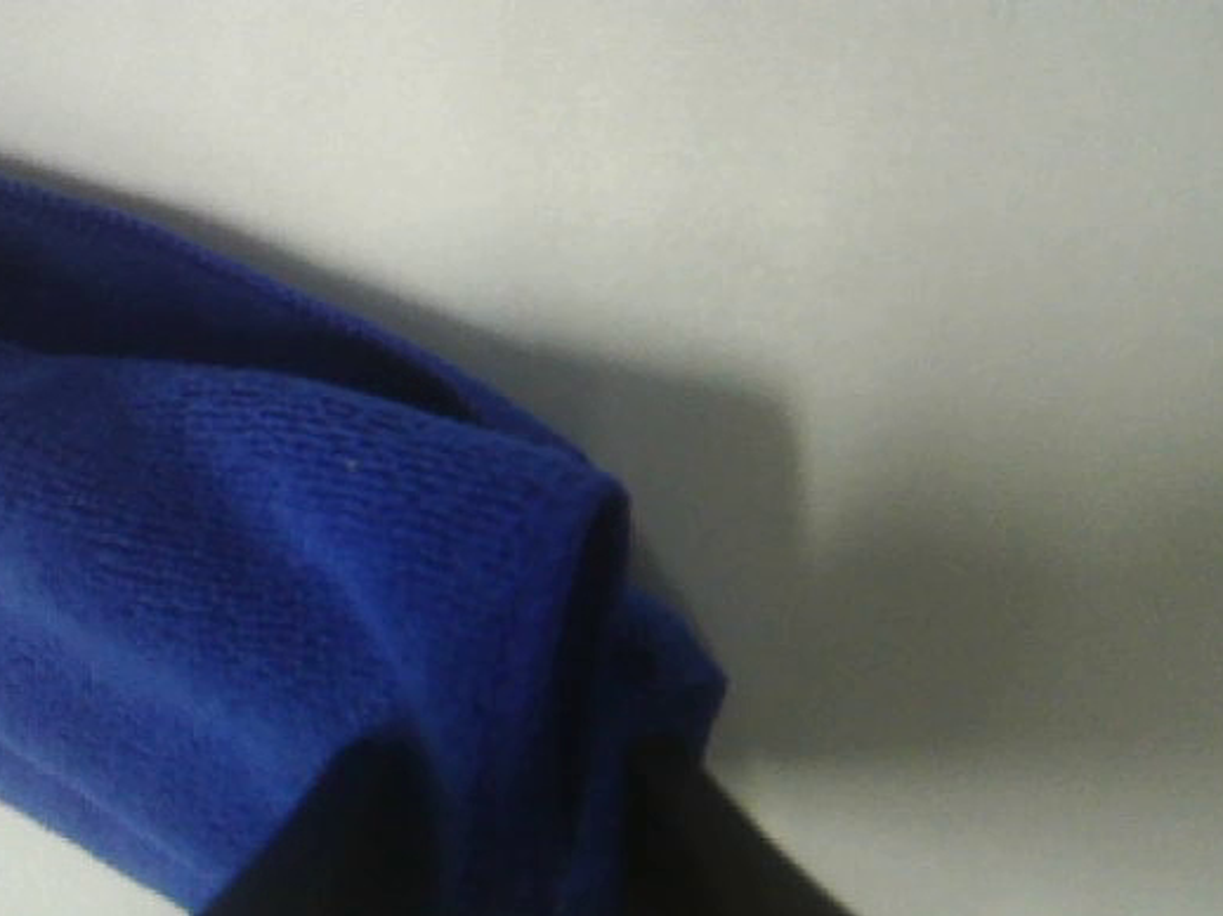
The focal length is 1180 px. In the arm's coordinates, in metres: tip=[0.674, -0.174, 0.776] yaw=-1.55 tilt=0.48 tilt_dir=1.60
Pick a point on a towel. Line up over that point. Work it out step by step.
Towel: pixel (95, 520)
Where the gripper would land: (498, 833)
Error right in the picture ≈ -0.037 m
Error up in the picture ≈ 0.031 m
Picture right, in the arm's axes = (cos(yaw), sin(yaw)) = (cos(-1.55), sin(-1.55)) = (0.021, -1.000)
Picture up, in the arm's axes = (-sin(yaw), cos(yaw)) = (1.000, 0.021)
Move = error right × picture right + error up × picture up = -0.037 × (0.021, -1.000) + 0.031 × (1.000, 0.021) = (0.030, 0.038) m
New position = tip + move = (0.674, -0.174) + (0.030, 0.038) = (0.704, -0.136) m
Distance to move = √(0.030² + 0.038²) = 0.048 m
Lined up already (within 0.02 m)? 0.048 ≥ 0.02, so no
